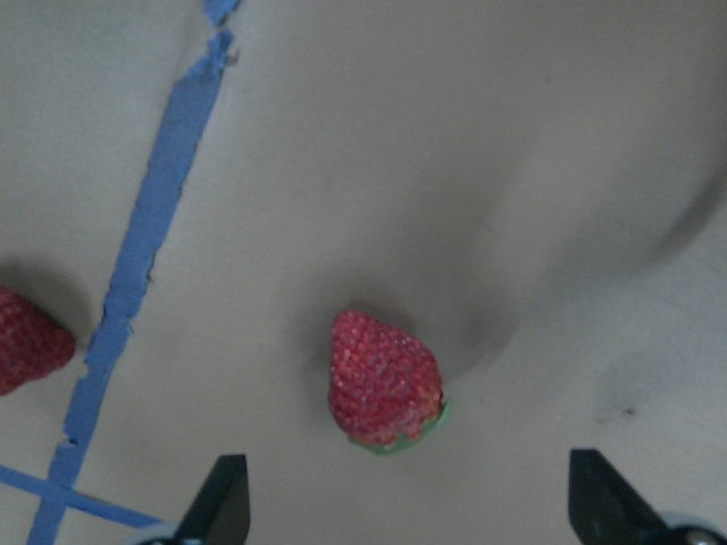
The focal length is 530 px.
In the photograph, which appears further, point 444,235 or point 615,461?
point 615,461

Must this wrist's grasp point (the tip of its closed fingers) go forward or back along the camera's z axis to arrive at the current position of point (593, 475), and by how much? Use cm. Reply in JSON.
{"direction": "back", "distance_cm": 3.0}

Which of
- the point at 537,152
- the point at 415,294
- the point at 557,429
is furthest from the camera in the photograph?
the point at 557,429

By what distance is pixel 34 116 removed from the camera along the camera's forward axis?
0.124 m

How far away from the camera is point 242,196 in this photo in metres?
0.132

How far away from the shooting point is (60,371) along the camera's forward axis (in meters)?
0.162

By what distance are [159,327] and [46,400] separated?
0.051 metres

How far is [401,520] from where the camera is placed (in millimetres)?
191

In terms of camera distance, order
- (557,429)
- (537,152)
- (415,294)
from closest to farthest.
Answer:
(537,152), (415,294), (557,429)

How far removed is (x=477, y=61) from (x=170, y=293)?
0.099 m

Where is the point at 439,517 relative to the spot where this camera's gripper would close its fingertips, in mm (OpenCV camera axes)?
(14, 30, 29)

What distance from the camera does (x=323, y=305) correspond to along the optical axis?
0.148 m

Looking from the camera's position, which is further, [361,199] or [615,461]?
[615,461]

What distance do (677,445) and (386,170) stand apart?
0.430ft

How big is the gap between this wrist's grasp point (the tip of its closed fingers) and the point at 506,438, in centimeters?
3.5

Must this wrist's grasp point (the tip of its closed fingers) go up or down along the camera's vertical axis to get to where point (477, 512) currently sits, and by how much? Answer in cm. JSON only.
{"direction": "down", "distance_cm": 2.7}

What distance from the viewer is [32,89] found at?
0.121 m

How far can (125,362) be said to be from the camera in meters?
0.159

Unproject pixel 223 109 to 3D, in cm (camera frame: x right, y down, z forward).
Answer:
(-3.3, -3.8, 12.2)

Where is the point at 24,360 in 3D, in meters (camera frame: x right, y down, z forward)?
(-0.089, 0.022, 0.136)

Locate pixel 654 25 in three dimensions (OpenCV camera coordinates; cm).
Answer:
(6.1, -5.3, 11.1)

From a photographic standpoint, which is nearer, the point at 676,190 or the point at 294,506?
the point at 676,190

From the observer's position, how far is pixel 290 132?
12.4 centimetres

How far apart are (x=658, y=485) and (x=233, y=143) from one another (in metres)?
0.174

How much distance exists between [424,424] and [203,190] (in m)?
0.081

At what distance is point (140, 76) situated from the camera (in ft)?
0.390

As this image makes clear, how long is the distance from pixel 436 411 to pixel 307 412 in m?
0.048
